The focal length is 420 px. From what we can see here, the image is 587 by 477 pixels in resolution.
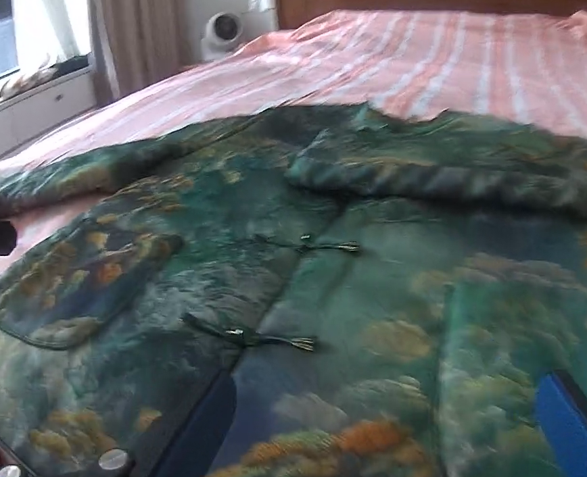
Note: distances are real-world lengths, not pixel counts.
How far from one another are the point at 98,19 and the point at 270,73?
4.913 feet

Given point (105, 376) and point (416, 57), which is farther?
point (416, 57)

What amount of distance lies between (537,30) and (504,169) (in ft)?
4.87

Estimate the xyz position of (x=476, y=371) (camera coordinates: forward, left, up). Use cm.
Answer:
(17.2, -8.3, -6.2)

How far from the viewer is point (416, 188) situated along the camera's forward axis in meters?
0.32

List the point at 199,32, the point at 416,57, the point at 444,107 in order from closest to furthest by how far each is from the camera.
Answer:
the point at 444,107, the point at 416,57, the point at 199,32

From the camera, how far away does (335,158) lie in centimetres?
36.5

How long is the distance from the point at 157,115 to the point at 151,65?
1737 mm

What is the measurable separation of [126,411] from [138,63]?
237.7cm

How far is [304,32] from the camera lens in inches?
71.37

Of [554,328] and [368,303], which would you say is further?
[368,303]

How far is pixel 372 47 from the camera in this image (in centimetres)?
134.1

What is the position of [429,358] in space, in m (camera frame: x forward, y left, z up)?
(0.191, -0.065, -0.059)

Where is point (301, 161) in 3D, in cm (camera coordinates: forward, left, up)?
(36.8, -0.6, 6.8)

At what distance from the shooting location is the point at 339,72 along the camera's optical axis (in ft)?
3.36

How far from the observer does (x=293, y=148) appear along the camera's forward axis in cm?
49.1

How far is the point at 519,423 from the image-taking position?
14.5 cm

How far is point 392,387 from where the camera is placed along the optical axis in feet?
0.59

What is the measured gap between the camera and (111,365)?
20.9cm

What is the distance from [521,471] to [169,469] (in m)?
0.13

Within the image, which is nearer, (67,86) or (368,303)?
(368,303)

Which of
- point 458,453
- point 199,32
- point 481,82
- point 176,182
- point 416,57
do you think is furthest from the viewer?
point 199,32

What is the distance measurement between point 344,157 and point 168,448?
32.4cm
